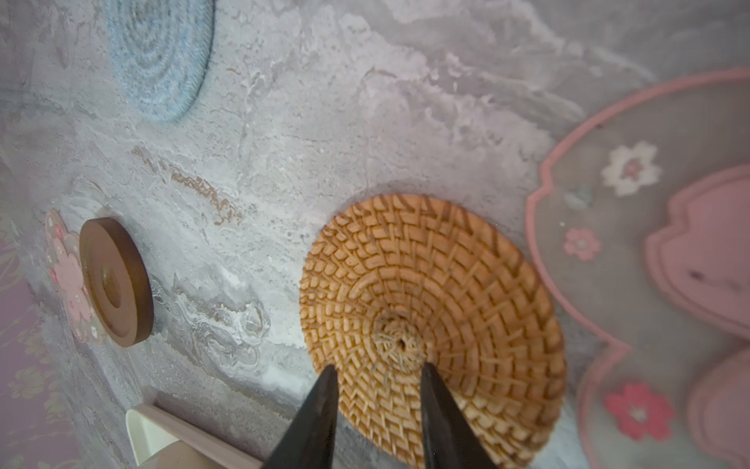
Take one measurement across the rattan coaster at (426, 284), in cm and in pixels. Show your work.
Physical span ~ 10.5 cm
Edges: (302, 331), (561, 331)
Span in the image = 561 - 302 = 259 px
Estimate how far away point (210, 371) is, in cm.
19.2
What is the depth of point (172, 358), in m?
0.221
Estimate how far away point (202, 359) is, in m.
0.195
